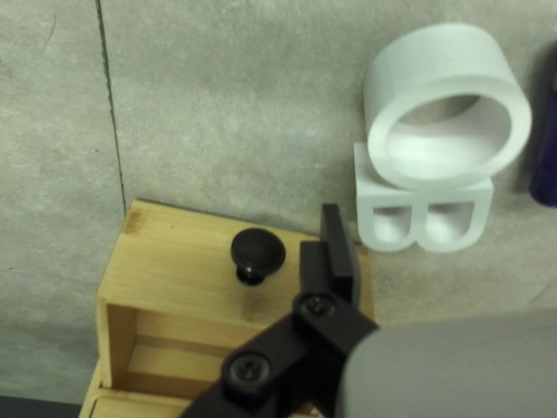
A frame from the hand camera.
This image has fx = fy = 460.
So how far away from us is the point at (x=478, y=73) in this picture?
17.1 centimeters

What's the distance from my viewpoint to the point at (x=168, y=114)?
24.1 centimeters

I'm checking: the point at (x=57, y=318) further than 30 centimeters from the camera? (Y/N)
Y

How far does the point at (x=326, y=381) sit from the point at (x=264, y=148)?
16.4 centimeters

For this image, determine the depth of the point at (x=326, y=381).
10.9 centimeters

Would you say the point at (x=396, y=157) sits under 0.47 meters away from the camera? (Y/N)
Y

